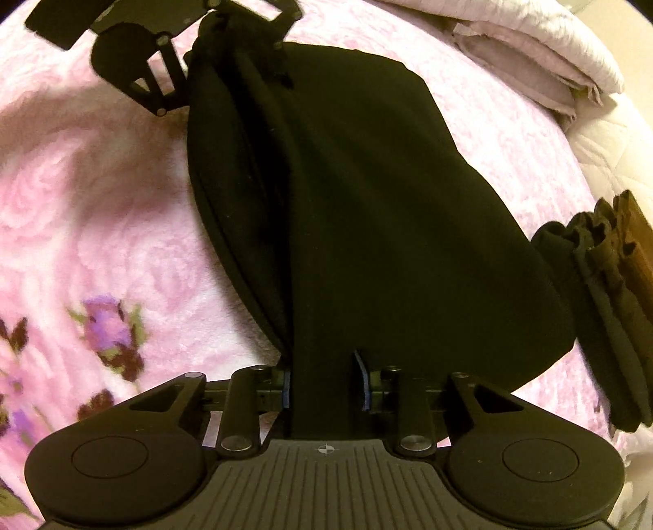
### between the point at (184, 363) and the point at (312, 116) which is further from camera
The point at (312, 116).

### Which has the lower depth value, the point at (505, 169) or the point at (214, 253)?
The point at (214, 253).

### please estimate depth for the pink floral bed at pixel (102, 196)
Report lengths in centimeters.
15.2 cm.

### camera to the point at (174, 217) distance pls
Report lengths in centimeters.
16.7 cm.

### Depth estimate for the point at (264, 101), please. Report lengths in centimeters.
16.6 cm.

### Distance of the point at (184, 363) relative to the pink floral bed at pixel (102, 196) (centimeters)?
11.8 cm.

### Give an estimate of the distance between the point at (214, 253) and the point at (505, 169). Report lengths in centimeters.
39.5 cm.

